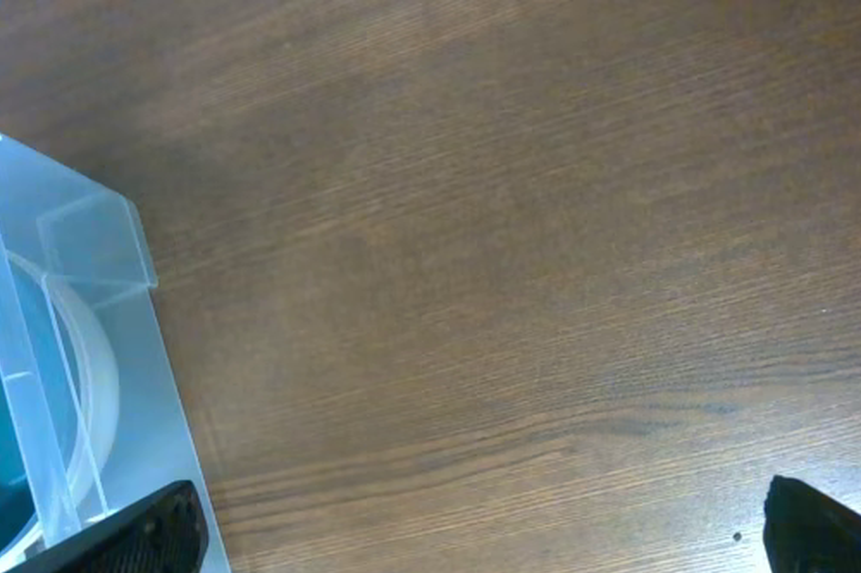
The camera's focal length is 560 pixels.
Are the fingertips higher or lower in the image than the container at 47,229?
In the image, the fingertips appear lower than the container at 47,229.
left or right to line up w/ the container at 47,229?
Left, no doubt.
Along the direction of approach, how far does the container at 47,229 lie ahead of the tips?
About 22.1 cm, forward only.
